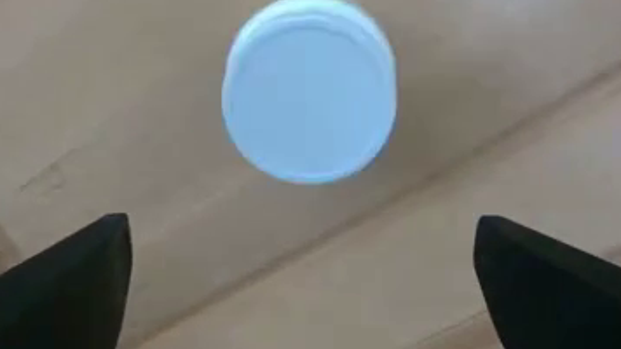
<question>How far does pixel (436, 314) lie from the point of view of this shot? Report lengths in centimetres. Tell me briefly.</question>
<answer>It's about 24.0 centimeters away.</answer>
<question>distance from pixel (436, 314) to pixel (20, 121)? Report lengths in centimetres. Tell me briefly.</question>
<answer>About 18.7 centimeters apart.</answer>
<question>Who is nearer to the camera, pixel (595, 294) or pixel (351, 198)? Tell me briefly.</question>
<answer>Going with pixel (595, 294).</answer>
<question>distance from camera to pixel (266, 281)? Report lengths in centimetres. Tell me briefly.</question>
<answer>24.0 centimeters, roughly.</answer>
<question>Please tell me the depth of pixel (288, 292) as seen from the camera. Report lengths in centimetres. Tell me briefly.</question>
<answer>24.2 centimeters.</answer>
<question>Distance from camera to pixel (484, 253): does it exceed 8.5 centimeters? Write 1 for yes and 0 for no.</question>
<answer>1</answer>
